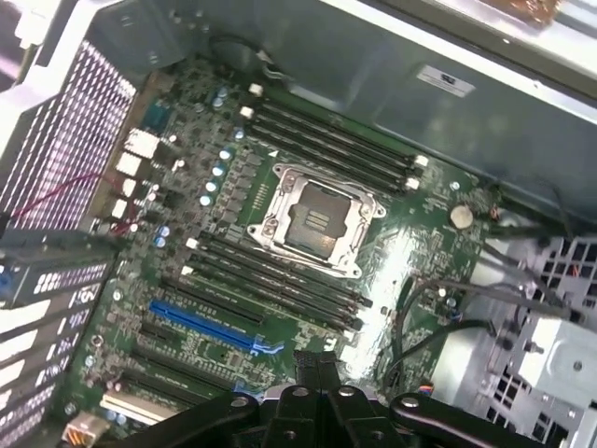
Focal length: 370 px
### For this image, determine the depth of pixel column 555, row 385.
Looks like 23.7 cm.

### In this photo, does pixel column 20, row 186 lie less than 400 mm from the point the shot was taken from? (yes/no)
Yes.

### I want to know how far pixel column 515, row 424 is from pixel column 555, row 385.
7.7 cm

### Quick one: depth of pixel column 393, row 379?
It's roughly 30.9 cm from the lens.

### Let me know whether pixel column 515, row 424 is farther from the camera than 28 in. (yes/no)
No.

